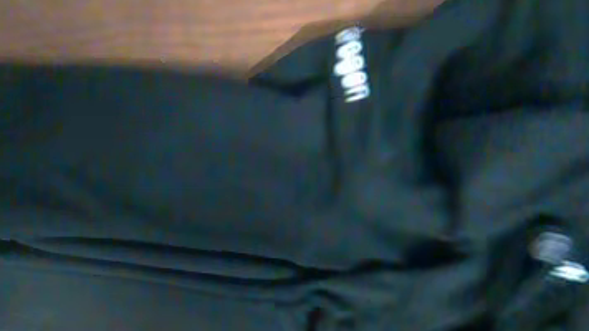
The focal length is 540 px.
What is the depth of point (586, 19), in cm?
24.9
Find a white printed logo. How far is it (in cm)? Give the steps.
Location: (348, 70)
Edges: (345, 30), (354, 100)
Size in pixels = sqrt((354 - 345)**2 + (100 - 30)**2) = 71 px
Real size ~ 3.9 cm
Depth = focal length * real size / size in pixels = 540 * 3.9 / 71 = 29.7 cm
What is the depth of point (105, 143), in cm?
36.5
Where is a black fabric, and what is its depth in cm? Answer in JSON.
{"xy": [263, 232], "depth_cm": 32.4}
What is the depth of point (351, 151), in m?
0.288
